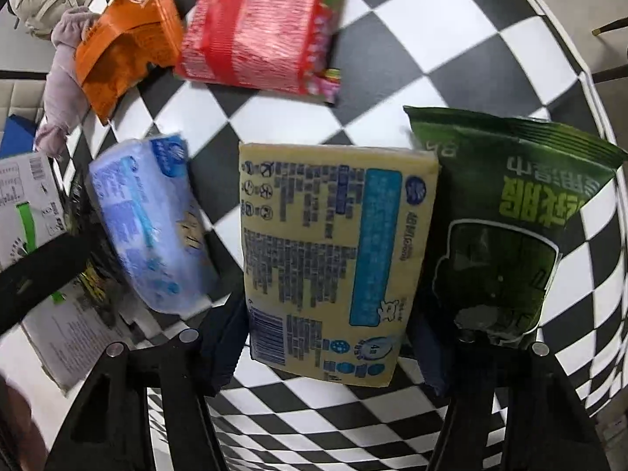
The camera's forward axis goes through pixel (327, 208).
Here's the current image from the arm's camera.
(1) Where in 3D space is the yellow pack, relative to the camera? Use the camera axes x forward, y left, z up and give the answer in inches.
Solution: (3.4, -0.1, -0.6)
